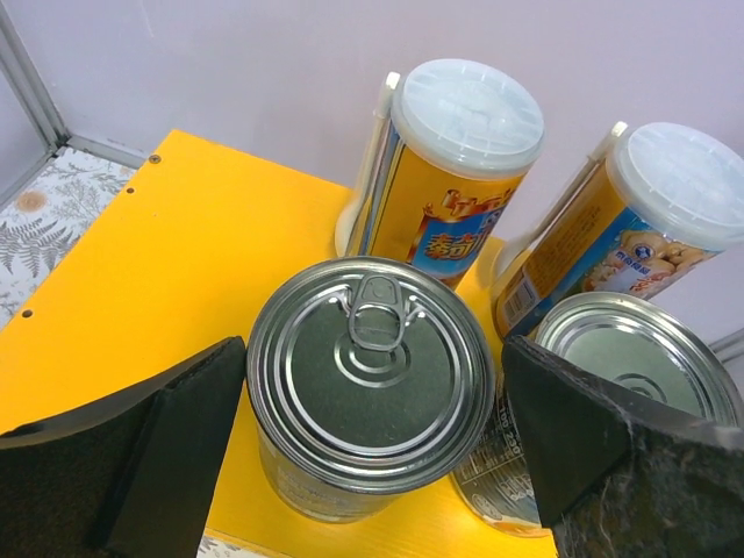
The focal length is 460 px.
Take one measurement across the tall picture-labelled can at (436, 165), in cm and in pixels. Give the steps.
Physical size ≈ 6.3 cm
Edge pixels: (378, 146), (514, 192)
Size in the image = √((514 - 378)² + (192 - 146)²) = 144 px
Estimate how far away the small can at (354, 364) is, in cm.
15.8
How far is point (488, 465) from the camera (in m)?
0.202
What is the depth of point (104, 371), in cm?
24.3
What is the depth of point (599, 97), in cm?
49.0
